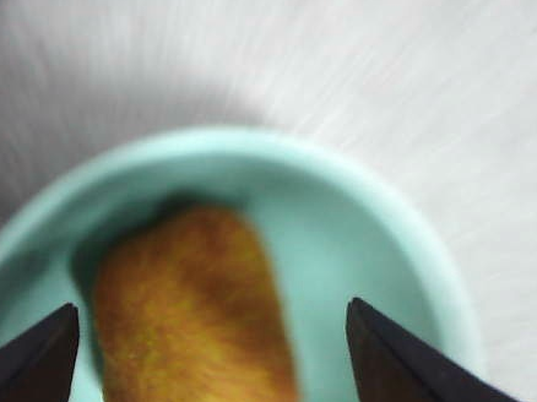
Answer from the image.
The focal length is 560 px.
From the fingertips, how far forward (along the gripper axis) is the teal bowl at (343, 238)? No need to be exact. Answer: approx. 0.03 meters
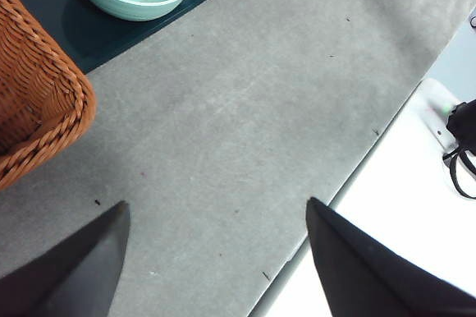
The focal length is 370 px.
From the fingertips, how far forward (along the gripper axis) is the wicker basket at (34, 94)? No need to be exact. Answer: approx. 0.18 meters
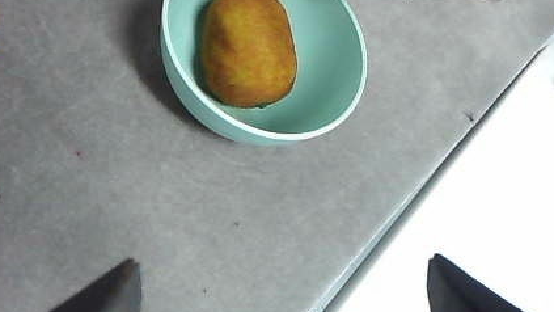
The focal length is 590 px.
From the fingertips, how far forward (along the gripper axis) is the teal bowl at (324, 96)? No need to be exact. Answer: approx. 0.23 meters
